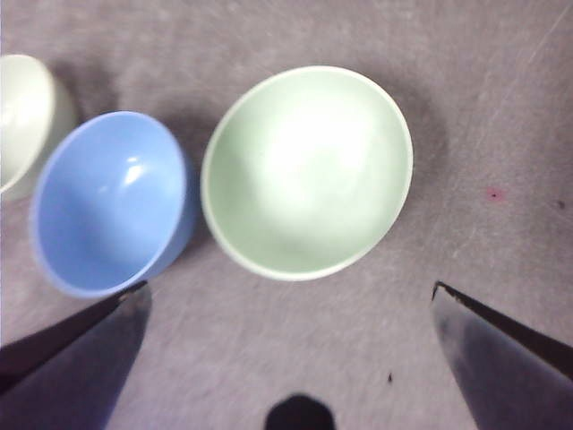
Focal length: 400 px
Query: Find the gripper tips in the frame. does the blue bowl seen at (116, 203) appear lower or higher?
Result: Higher
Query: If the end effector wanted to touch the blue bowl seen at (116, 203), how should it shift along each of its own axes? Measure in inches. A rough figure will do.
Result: 6 in left, 2 in down, 9 in forward
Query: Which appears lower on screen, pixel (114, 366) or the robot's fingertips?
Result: Pixel (114, 366)
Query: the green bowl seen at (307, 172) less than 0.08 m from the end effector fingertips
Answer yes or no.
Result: No
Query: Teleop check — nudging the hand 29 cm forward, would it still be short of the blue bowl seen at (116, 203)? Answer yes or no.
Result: No
